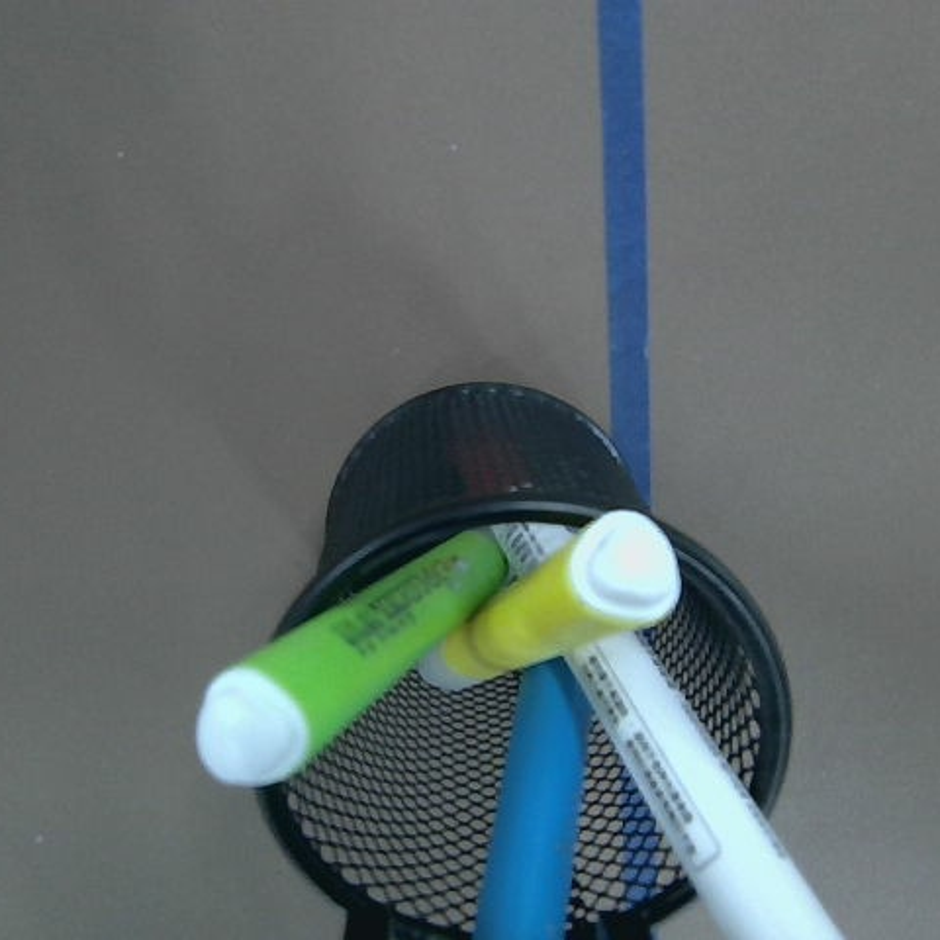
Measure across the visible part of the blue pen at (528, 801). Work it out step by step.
Actual span ~ 1.3 cm
Endpoints: (500, 798), (578, 808)
Span in pixels = sqrt((578 - 500)**2 + (808 - 798)**2) = 79 px
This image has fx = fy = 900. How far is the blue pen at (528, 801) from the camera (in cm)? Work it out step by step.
Depth = focal length * actual span / span in pixels = 900 * 1.3 / 79 = 14.8 cm
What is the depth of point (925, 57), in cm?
20.5
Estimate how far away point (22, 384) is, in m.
0.227
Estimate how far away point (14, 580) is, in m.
0.243
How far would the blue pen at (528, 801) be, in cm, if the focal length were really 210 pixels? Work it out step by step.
Depth = focal length * actual span / span in pixels = 210 * 1.3 / 79 = 3.5 cm
